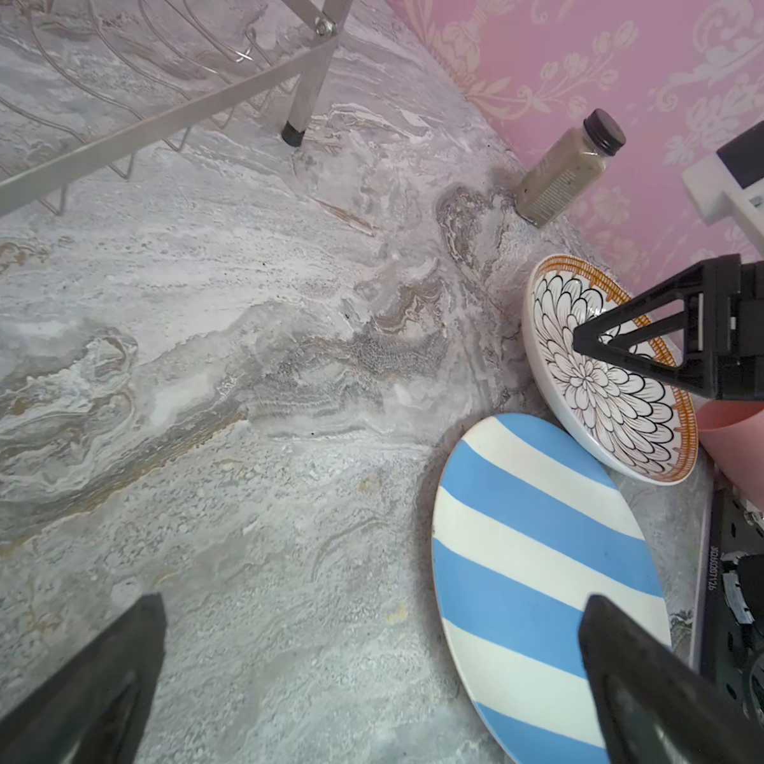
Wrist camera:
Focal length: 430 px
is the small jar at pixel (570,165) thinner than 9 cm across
yep
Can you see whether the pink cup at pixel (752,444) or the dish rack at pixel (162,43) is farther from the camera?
the pink cup
